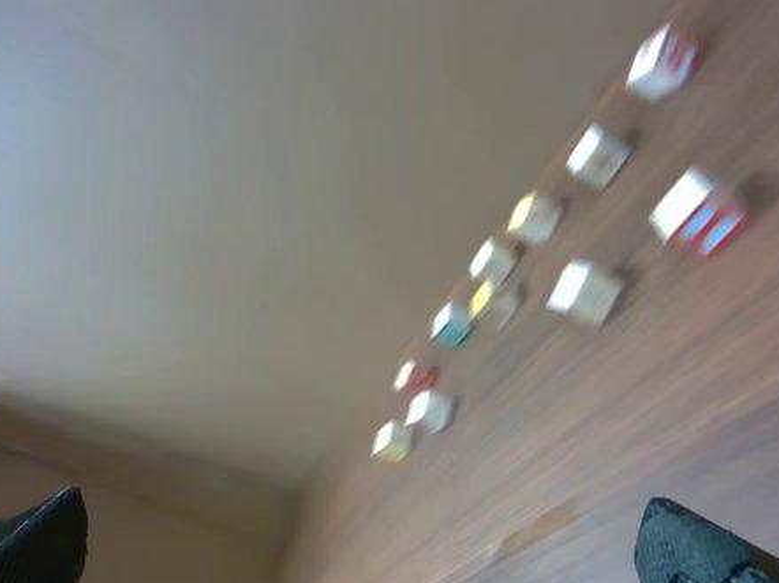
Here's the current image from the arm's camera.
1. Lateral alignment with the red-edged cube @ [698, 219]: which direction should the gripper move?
Right.
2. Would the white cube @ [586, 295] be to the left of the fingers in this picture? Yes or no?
No.
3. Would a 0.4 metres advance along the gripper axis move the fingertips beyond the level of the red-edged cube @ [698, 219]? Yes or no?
Yes.
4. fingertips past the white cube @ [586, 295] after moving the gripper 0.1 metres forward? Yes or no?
No.
